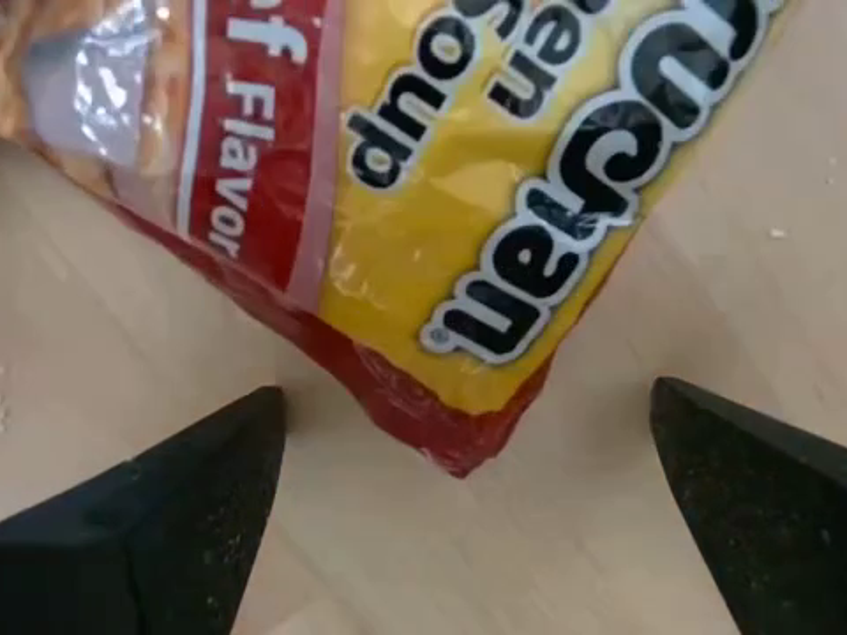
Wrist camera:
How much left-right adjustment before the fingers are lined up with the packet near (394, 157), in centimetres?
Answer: From here, 1.3cm left.
